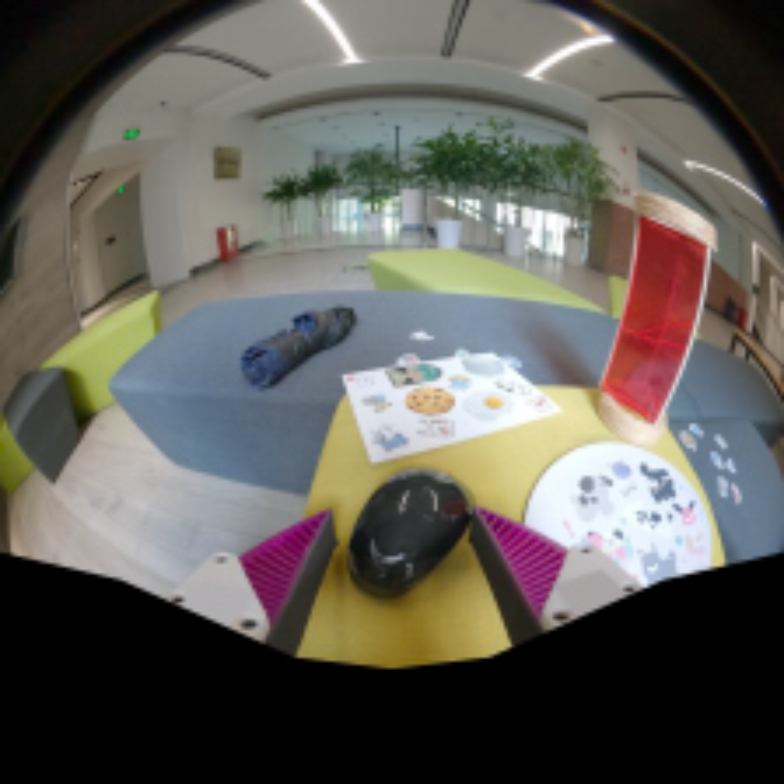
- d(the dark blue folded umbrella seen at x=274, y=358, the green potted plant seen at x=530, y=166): 417.4cm.
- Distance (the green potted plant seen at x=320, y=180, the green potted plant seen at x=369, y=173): 96.8cm.
